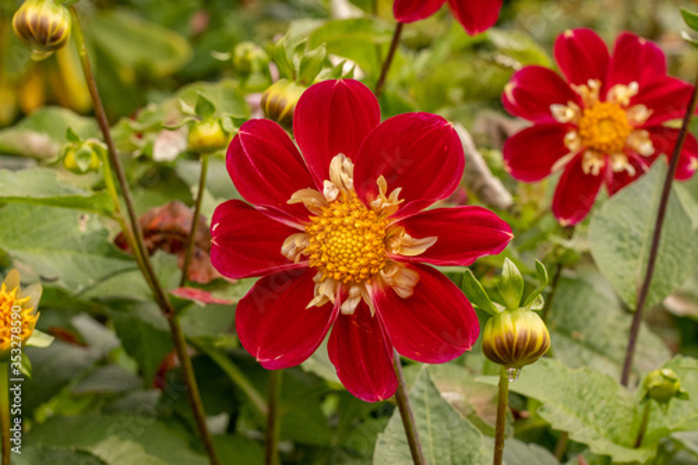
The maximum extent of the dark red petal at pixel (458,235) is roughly thirty-six millimetres.
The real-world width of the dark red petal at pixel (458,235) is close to eighteen millimetres.
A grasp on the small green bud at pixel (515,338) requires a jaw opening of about nineteen millimetres.
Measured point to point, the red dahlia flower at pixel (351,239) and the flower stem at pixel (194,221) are seventy-six millimetres apart.
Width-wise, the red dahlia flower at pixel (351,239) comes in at ninety millimetres.
